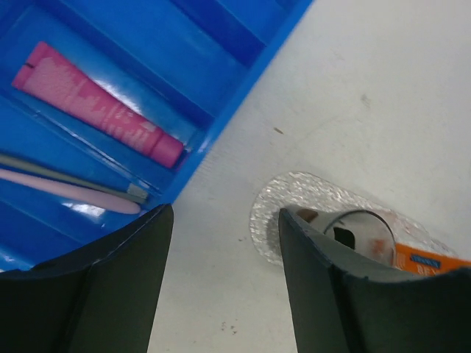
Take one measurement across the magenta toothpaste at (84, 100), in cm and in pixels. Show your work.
True span ≈ 15.0 cm
Edge pixels: (26, 62), (175, 161)
Apparent span = sqrt((175 - 26)^2 + (161 - 62)^2) = 179 px
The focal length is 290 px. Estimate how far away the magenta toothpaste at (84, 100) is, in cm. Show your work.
Depth = focal length * true span / apparent span = 290 * 15.0 / 179 = 24.3 cm
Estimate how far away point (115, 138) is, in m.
0.28
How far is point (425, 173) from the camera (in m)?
0.40
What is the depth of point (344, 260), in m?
0.08
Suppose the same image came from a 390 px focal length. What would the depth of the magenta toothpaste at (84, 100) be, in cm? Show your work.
Depth = focal length * true span / apparent span = 390 * 15.0 / 179 = 32.7 cm
